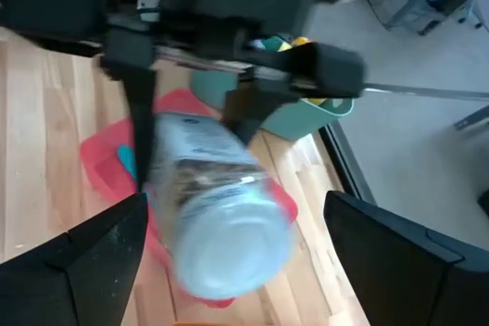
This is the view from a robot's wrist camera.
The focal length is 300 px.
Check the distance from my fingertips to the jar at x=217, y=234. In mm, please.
Roughly 14 millimeters.
